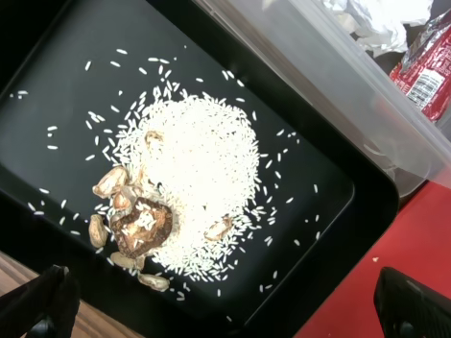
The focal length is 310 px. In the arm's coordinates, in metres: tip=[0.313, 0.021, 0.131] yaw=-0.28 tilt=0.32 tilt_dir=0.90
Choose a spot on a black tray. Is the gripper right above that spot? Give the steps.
Black tray: at (33, 42)
Going straight down, the gripper lands at: (202, 190)
Offset right in the image ≈ -0.109 m
Offset up in the image ≈ 0.100 m
Image right, in the arm's axes = (cos(yaw), sin(yaw)) = (cos(-0.28), sin(-0.28)) = (0.961, -0.276)
Image up, in the arm's axes = (-sin(yaw), cos(yaw)) = (0.276, 0.961)
Move = offset right · image right + offset up · image up = -0.109 · (0.961, -0.276) + 0.100 · (0.276, 0.961) = (-0.077, 0.126) m
New position = tip + move = (0.313, 0.021) + (-0.077, 0.126) = (0.236, 0.147) m
Distance to move = √((-0.077)² + 0.126²) = 0.148 m
Lined up (within 0.02 m)? 0.148 ≥ 0.02, so no
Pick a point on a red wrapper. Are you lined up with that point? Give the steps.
Red wrapper: at (428, 75)
Going straight down, the gripper lands at: (202, 190)
Offset right in the image ≈ 0.161 m
Offset up in the image ≈ 0.084 m
Image right, in the arm's axes = (cos(yaw), sin(yaw)) = (cos(-0.28), sin(-0.28)) = (0.961, -0.276)
Image up, in the arm's axes = (-sin(yaw), cos(yaw)) = (0.276, 0.961)
Move = offset right · image right + offset up · image up = 0.161 · (0.961, -0.276) + 0.084 · (0.276, 0.961) = (0.178, 0.036) m
New position = tip + move = (0.313, 0.021) + (0.178, 0.036) = (0.491, 0.057) m
Distance to move = √(0.178² + 0.036²) = 0.182 m
Lined up (within 0.02 m)? 0.182 ≥ 0.02, so no
